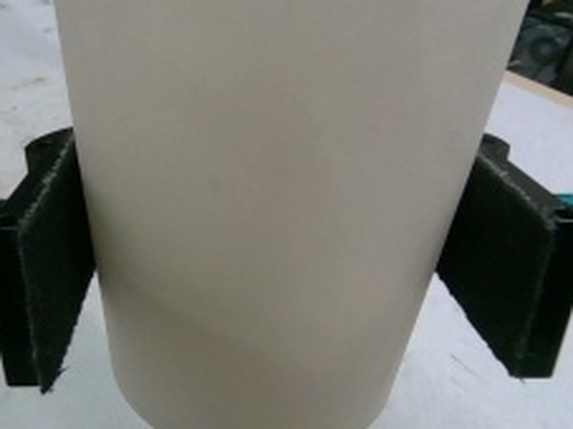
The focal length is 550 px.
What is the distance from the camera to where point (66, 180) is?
8.4 cm

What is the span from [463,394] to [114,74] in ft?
0.62

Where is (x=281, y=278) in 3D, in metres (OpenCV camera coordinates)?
(-0.001, 0.009, 0.076)

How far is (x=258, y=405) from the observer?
0.09m

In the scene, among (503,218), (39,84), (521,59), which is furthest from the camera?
(521,59)

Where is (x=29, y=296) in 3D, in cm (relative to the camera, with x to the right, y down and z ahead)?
(-3.4, 1.1, 7.0)

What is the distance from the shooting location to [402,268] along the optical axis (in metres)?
0.09

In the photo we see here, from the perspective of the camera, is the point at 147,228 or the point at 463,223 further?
the point at 463,223

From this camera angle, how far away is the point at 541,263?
76 millimetres

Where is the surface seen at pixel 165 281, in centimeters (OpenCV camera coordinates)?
(-1.8, 1.0, 7.9)

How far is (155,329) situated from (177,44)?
0.05m

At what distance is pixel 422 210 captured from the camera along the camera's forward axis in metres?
0.08

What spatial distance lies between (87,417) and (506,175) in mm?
153

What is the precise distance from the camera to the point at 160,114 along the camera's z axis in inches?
2.54

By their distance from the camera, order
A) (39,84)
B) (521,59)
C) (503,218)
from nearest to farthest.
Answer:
(503,218) < (39,84) < (521,59)

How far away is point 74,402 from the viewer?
0.593 ft

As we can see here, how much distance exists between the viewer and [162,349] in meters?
0.09

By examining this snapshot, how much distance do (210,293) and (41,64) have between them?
0.34 metres

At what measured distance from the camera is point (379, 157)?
69 mm

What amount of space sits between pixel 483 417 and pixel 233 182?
0.18 m

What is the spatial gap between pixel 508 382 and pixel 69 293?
7.38 inches

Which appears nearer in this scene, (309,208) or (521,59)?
(309,208)
